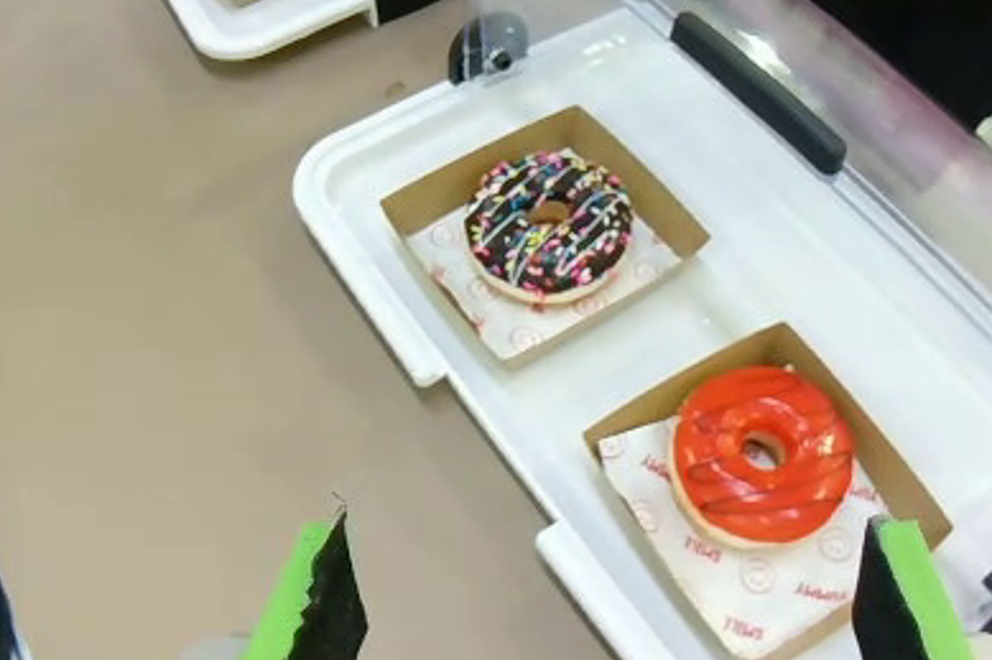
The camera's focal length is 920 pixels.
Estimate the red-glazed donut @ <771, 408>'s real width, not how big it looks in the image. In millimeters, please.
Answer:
Best guess: 89 mm.
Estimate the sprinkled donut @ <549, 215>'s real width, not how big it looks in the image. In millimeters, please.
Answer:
Best guess: 87 mm.
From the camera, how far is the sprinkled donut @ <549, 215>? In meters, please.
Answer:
Somewhere near 0.511 m.
